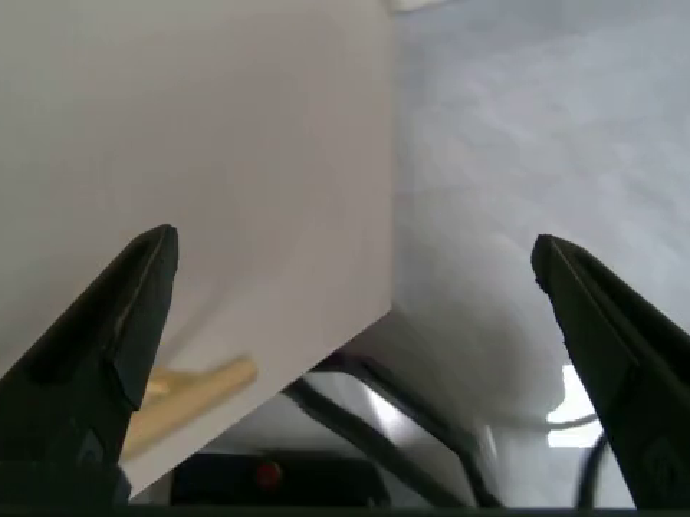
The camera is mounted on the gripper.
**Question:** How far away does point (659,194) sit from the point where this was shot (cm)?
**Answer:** Roughly 66.1 cm.

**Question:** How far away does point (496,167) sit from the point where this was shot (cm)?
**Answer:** Roughly 69.4 cm.

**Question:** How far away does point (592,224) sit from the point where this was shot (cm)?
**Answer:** Roughly 67.9 cm.

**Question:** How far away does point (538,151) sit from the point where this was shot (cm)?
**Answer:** Roughly 68.7 cm.

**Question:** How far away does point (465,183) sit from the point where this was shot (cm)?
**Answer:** Roughly 70.2 cm.

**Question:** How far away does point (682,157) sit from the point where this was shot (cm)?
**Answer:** Roughly 65.2 cm.

